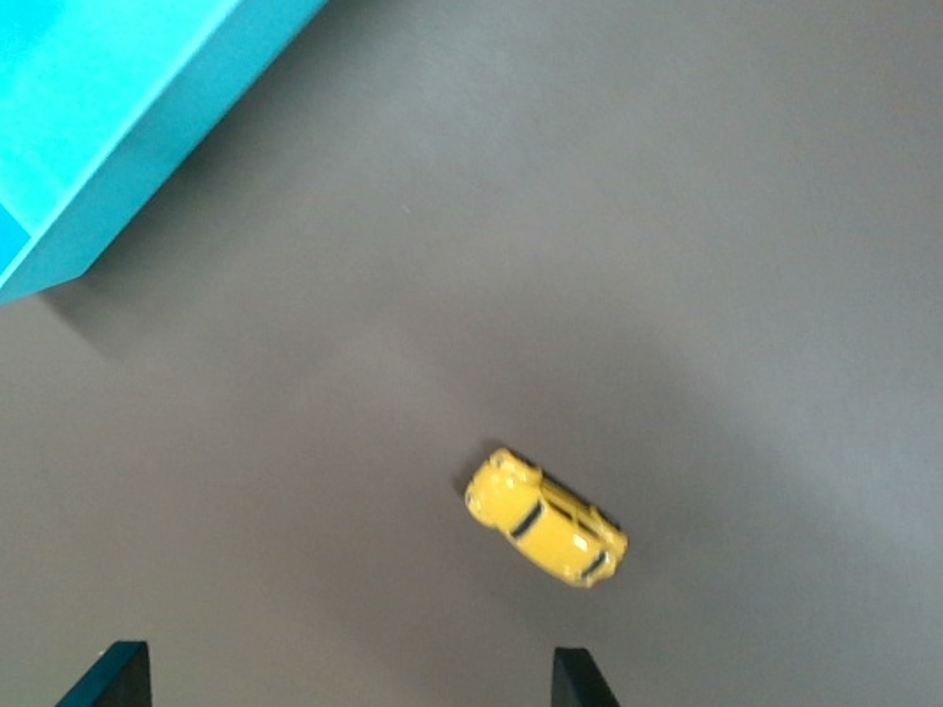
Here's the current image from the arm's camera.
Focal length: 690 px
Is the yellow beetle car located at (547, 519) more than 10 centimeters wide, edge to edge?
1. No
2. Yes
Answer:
1
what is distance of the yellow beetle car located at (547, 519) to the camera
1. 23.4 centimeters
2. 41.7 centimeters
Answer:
2
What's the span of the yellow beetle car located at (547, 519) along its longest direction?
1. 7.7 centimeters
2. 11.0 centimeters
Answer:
2
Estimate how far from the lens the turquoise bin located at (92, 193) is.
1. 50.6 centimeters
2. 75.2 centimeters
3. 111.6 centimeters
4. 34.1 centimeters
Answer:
4
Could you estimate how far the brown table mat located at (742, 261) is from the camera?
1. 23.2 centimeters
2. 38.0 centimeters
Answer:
2
